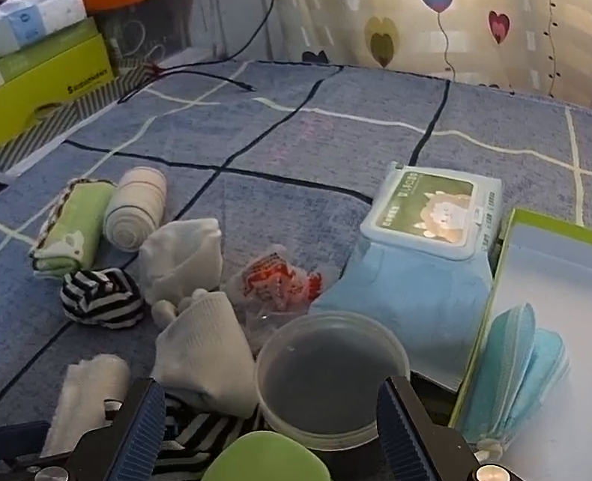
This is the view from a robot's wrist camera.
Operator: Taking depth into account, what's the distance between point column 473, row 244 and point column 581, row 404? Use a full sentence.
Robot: A string stretched from point column 473, row 244 to point column 581, row 404 would measure 12.0 centimeters.
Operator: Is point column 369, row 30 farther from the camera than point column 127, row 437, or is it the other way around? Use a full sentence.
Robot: Out of point column 369, row 30 and point column 127, row 437, the one further from the camera is point column 369, row 30.
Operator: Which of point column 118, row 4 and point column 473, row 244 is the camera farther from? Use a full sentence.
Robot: Of point column 118, row 4 and point column 473, row 244, the more distant from the viewpoint is point column 118, row 4.
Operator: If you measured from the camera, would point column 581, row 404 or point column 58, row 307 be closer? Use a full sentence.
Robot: Between point column 581, row 404 and point column 58, row 307, the one more in the foreground is point column 581, row 404.
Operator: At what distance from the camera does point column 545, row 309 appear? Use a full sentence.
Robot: The estimated depth of point column 545, row 309 from the camera is 28.0 centimeters.
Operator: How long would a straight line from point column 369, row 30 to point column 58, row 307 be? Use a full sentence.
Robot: The distance of point column 369, row 30 from point column 58, row 307 is about 56.3 centimeters.
